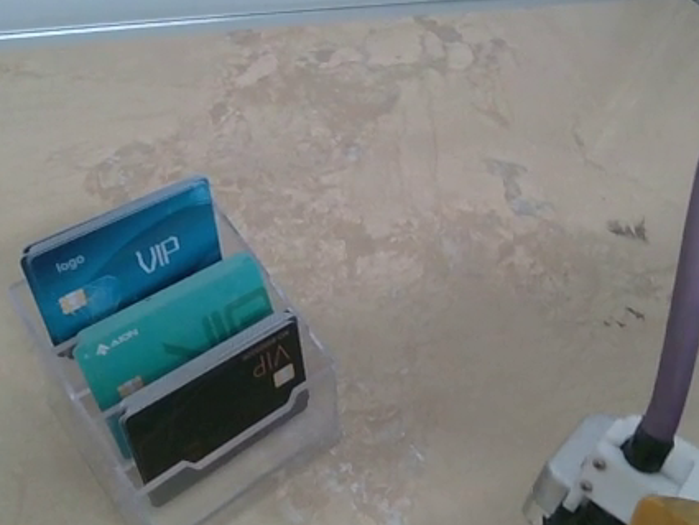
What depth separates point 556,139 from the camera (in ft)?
1.683

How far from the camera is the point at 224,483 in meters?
0.280

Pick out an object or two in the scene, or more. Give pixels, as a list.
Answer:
- clear tiered stand (227, 484)

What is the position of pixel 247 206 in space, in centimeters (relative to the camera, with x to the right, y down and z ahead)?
(-6.4, -3.4, 39.6)

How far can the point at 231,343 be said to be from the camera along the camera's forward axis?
268 mm

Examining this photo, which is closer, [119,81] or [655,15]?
[119,81]

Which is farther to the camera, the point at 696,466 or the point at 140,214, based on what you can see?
the point at 140,214

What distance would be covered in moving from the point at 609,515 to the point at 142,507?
171 millimetres

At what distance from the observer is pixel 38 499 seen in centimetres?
26.0

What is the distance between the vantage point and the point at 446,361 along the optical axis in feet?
1.169

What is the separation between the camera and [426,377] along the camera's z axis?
34.6cm

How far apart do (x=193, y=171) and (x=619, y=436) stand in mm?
300

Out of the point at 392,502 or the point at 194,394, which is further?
the point at 392,502

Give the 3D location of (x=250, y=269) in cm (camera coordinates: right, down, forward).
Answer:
(-4.5, 0.3, 29.1)

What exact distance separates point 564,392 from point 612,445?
0.182 meters

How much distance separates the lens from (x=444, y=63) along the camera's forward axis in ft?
1.795

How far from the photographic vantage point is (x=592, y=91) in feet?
1.865

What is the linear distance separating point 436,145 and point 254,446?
270 millimetres
